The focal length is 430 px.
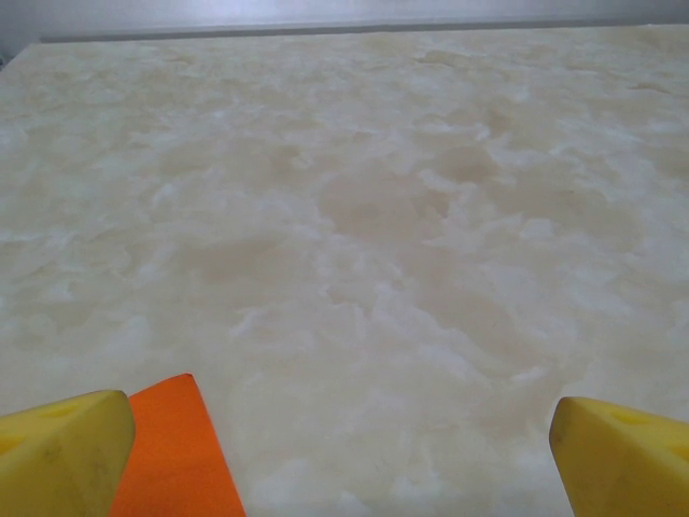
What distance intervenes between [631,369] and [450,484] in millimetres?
89

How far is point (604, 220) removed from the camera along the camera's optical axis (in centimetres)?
22.3

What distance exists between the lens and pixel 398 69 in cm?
33.7

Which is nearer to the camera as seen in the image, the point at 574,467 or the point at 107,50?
the point at 574,467

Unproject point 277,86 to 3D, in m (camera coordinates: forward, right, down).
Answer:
(0.322, -0.046, -0.134)

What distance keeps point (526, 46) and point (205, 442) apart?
389 mm

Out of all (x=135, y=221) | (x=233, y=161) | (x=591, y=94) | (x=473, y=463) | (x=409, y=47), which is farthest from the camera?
(x=409, y=47)

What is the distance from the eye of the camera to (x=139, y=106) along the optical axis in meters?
0.307

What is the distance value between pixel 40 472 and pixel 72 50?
1.386 ft

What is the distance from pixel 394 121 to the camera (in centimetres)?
28.8

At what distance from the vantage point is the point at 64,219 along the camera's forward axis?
9.07 inches

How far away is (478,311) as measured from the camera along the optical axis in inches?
7.35

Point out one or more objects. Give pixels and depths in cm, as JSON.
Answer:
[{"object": "orange paper", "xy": [172, 458], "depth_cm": 14.8}]

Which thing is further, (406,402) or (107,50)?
(107,50)

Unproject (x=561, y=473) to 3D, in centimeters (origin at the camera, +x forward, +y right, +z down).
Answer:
(9.1, 4.9, 4.6)

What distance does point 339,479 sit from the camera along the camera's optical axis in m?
0.144

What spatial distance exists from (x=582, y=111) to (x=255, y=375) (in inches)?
11.08

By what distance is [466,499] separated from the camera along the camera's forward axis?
0.456 ft
